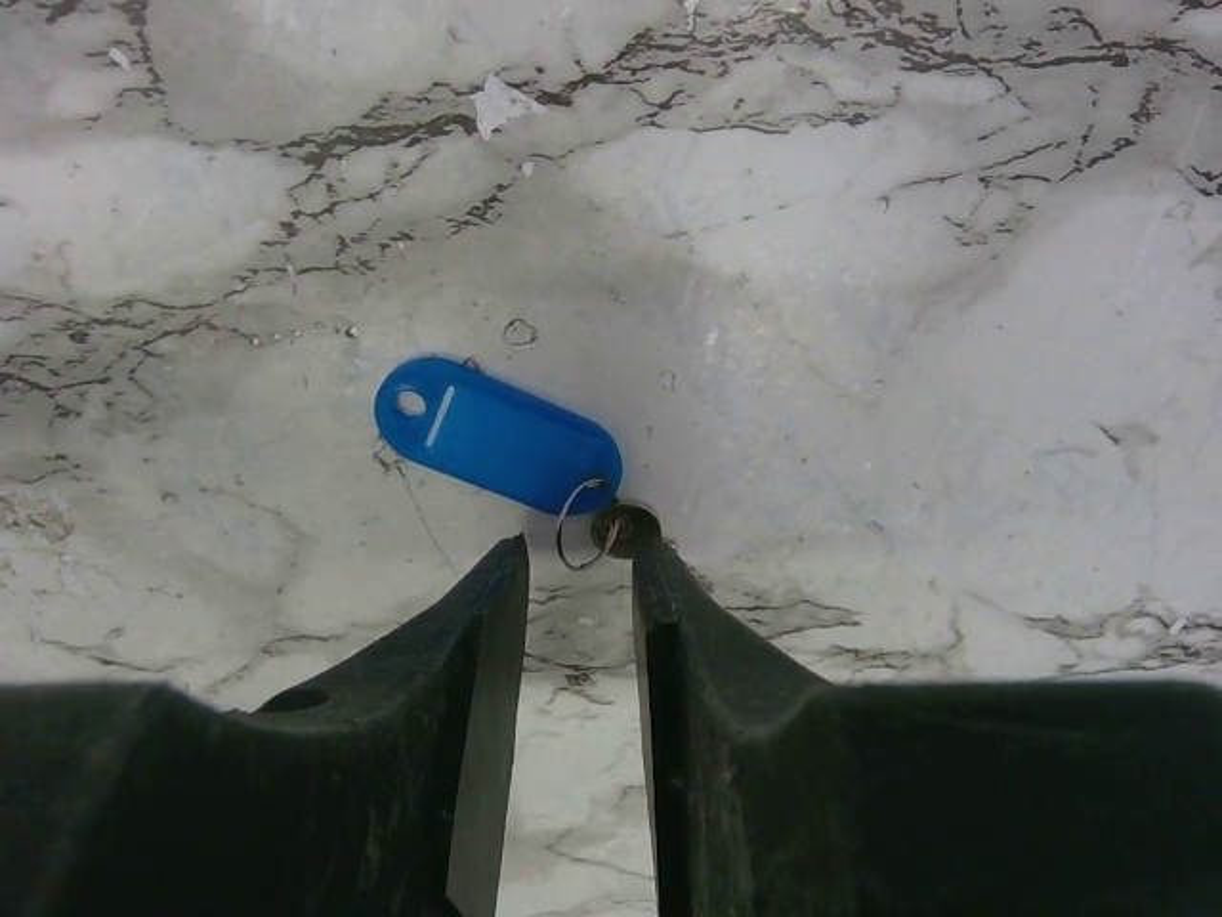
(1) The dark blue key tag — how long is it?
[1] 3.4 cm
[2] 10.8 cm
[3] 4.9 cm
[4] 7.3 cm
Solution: [3]
